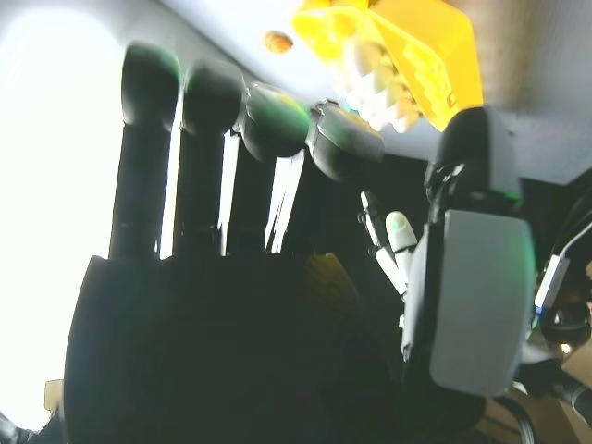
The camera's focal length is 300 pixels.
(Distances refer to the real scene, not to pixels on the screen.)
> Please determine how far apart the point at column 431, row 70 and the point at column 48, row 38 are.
~44.2 centimeters
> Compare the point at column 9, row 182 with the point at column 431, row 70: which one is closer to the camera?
Looks like the point at column 431, row 70.
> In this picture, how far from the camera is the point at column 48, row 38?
I'd say 33.4 centimeters.
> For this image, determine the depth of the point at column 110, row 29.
Around 37.5 centimeters.
